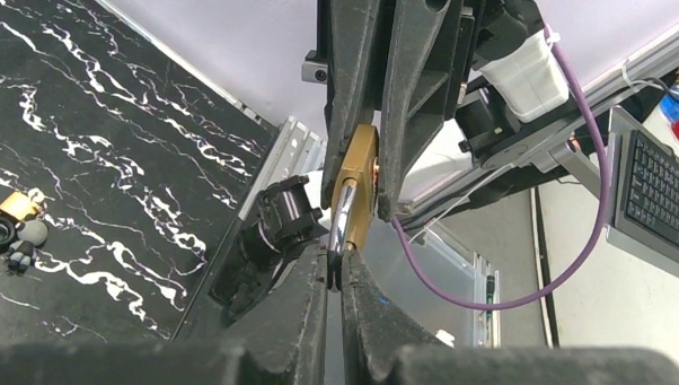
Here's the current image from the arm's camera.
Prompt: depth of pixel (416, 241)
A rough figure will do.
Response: Roughly 38in

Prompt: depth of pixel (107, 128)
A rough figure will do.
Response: Roughly 25in

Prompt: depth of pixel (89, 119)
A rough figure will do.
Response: Roughly 24in

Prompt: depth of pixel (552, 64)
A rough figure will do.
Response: Roughly 16in

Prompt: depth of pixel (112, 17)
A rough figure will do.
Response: Roughly 29in

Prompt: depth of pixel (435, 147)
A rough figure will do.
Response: Roughly 22in

